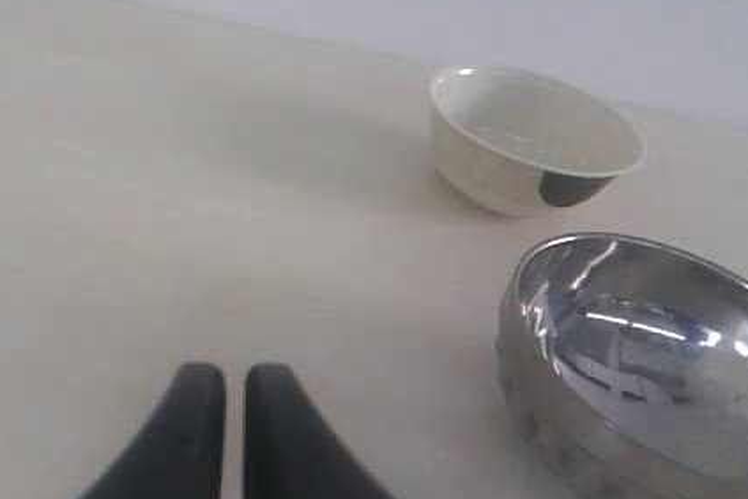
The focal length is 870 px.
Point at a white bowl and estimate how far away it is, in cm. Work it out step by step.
Position in the image: (517, 167)
Opposite edges: (432, 142), (641, 142)
Apparent size = 641 - 432 = 209 px
Physical size: about 11.6 cm
Distance from the camera = focal length * physical size / apparent size = 870 * 11.6 / 209 = 48.3 cm
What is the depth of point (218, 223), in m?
0.448
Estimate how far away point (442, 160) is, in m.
0.480
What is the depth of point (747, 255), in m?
0.504
